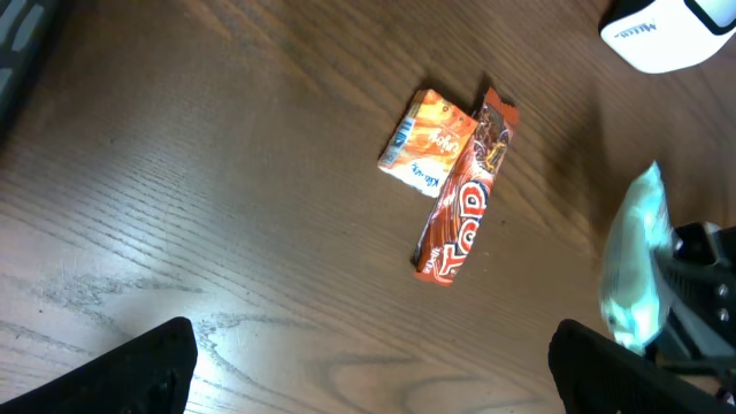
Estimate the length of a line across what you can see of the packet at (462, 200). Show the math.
True size: about 16.9 cm
Endpoints: (430, 280), (503, 103)
Size in the image = sqrt((503 - 430)^2 + (280 - 103)^2) = 191 px
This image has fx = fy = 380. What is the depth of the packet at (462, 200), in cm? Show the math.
Distance from the camera = focal length * true size / size in the image = 380 * 16.9 / 191 = 33.6 cm
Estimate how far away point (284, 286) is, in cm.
31.7
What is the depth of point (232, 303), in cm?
30.7
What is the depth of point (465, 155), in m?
0.314
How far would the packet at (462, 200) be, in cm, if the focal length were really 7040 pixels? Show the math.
Distance from the camera = focal length * true size / size in the image = 7040 * 16.9 / 191 = 622.9 cm
